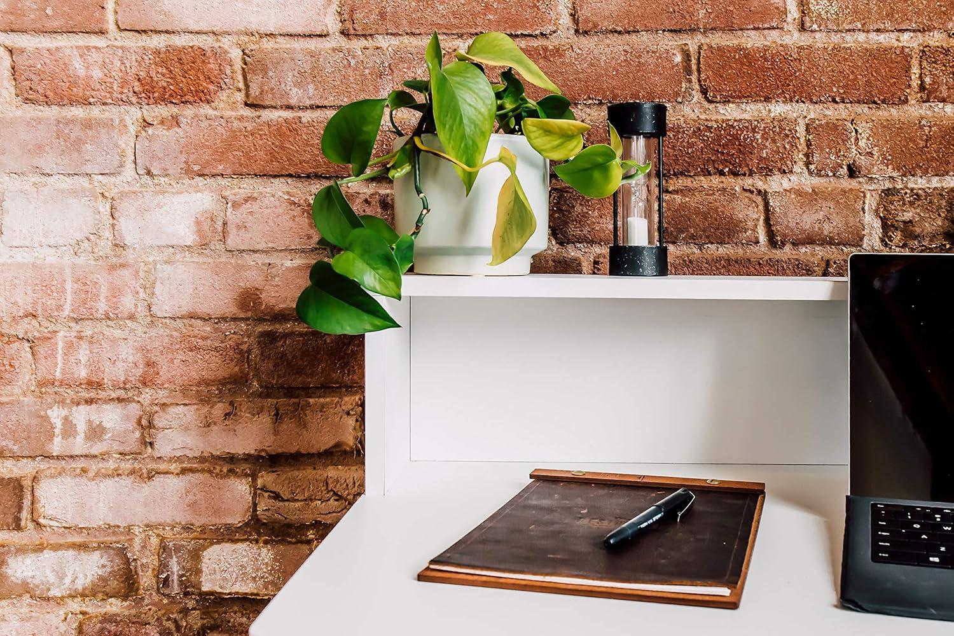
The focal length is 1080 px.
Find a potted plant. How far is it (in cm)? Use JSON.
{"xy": [451, 181], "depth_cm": 95.7}
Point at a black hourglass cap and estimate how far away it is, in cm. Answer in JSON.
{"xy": [638, 118], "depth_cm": 98.1}
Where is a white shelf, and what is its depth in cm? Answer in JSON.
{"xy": [624, 285], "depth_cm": 95.2}
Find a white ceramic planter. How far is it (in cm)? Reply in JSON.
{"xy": [470, 213], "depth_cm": 95.8}
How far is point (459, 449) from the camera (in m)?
1.118
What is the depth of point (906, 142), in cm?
110.8
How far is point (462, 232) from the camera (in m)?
0.960
